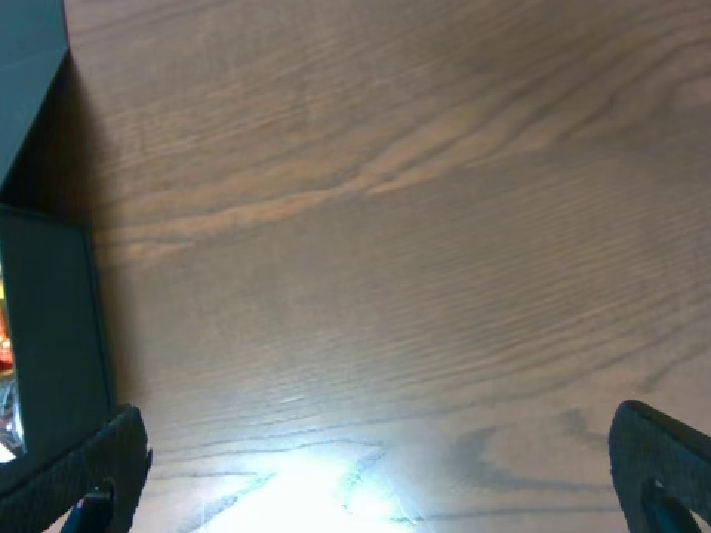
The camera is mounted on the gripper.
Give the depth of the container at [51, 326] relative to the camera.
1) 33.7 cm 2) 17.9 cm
1
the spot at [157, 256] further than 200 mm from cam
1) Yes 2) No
1
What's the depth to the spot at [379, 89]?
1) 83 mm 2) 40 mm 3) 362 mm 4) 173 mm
3
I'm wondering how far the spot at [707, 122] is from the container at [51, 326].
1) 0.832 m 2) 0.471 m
2
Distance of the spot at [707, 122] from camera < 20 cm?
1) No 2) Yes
1
